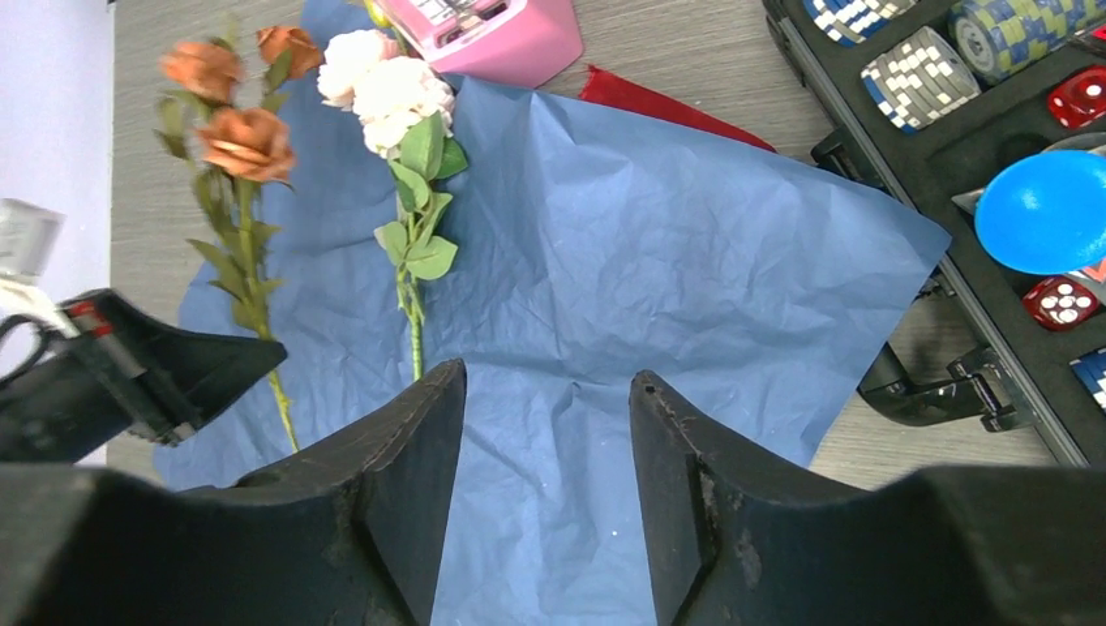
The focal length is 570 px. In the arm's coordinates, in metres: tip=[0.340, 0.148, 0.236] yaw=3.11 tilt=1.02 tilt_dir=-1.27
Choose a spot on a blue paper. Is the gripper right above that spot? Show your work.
Blue paper: pixel (677, 254)
Spot straight below the gripper: (711, 362)
Error right in the image: about -0.011 m
Error up in the image: about 0.059 m
Image right, in the arm's axes = (cos(yaw), sin(yaw)) = (cos(3.11), sin(3.11)) = (-1.000, 0.032)
Image up, in the arm's axes = (-sin(yaw), cos(yaw)) = (-0.032, -1.000)
Move = error right * image right + error up * image up = -0.011 * (-1.000, 0.032) + 0.059 * (-0.032, -1.000) = (0.009, -0.059) m
New position = tip + move = (0.340, 0.148) + (0.009, -0.059) = (0.349, 0.089) m
Length of the move = sqrt(0.009^2 + (-0.059)^2) = 0.060 m
Lined up (within 0.02 m)? 0.060 >= 0.02, so no
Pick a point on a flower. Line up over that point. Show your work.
Flower: pixel (243, 137)
Spot straight below the gripper: (711, 362)
Error right in the image: about -0.258 m
Error up in the image: about 0.136 m
Image right, in the arm's axes = (cos(yaw), sin(yaw)) = (cos(3.11), sin(3.11)) = (-1.000, 0.032)
Image up, in the arm's axes = (-sin(yaw), cos(yaw)) = (-0.032, -1.000)
Move = error right * image right + error up * image up = -0.258 * (-1.000, 0.032) + 0.136 * (-0.032, -1.000) = (0.254, -0.144) m
New position = tip + move = (0.340, 0.148) + (0.254, -0.144) = (0.594, 0.004) m
Length of the move = sqrt(0.254^2 + (-0.144)^2) = 0.292 m
Lined up before the move (within 0.02 m)? 0.292 >= 0.02, so no
